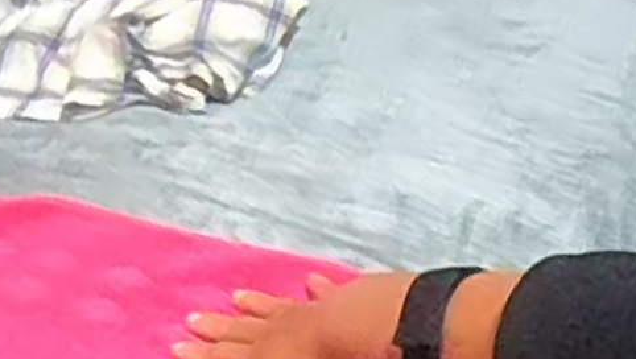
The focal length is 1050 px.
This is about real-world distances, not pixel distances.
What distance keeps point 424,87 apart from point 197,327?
0.989 feet

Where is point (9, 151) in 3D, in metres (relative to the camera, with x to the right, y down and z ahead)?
(-0.240, -0.022, 0.817)

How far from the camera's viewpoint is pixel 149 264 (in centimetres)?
68.7

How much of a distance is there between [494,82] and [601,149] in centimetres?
10.9

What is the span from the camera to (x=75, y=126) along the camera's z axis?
2.761 feet

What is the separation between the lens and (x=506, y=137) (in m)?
0.772

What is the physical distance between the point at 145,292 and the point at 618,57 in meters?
0.433

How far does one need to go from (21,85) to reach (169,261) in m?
0.284

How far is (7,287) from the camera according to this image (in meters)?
0.690

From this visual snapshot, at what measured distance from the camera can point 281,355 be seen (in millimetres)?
545

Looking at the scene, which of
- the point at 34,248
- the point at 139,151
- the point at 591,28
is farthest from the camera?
the point at 591,28

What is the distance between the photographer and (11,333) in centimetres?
65.3

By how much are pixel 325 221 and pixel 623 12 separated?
36.9 centimetres

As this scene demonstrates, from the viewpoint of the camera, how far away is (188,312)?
659mm

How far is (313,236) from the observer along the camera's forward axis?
0.699 metres

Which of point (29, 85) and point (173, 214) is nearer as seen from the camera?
point (173, 214)

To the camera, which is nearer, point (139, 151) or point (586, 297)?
point (586, 297)

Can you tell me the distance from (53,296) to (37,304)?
0.038 ft

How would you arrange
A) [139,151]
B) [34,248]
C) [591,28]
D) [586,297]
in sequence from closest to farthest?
[586,297]
[34,248]
[139,151]
[591,28]

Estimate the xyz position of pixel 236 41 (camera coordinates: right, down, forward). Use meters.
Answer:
(-0.066, -0.112, 0.858)

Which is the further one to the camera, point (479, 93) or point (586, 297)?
point (479, 93)

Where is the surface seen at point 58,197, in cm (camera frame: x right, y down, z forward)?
(-18.7, 1.3, 75.6)

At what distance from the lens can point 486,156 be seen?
0.751 metres
